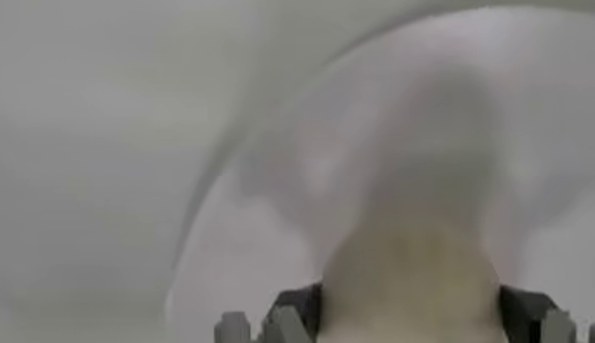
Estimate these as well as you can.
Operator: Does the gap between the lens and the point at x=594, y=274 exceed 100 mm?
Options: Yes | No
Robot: Yes
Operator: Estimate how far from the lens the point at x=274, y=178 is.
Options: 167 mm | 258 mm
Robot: 258 mm
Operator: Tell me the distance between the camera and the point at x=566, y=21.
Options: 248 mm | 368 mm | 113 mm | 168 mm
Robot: 248 mm
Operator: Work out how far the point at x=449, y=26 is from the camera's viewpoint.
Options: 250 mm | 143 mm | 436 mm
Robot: 250 mm
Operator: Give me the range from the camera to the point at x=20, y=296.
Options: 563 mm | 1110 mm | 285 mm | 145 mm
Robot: 285 mm
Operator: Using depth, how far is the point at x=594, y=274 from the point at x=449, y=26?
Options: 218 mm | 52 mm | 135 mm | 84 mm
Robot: 135 mm
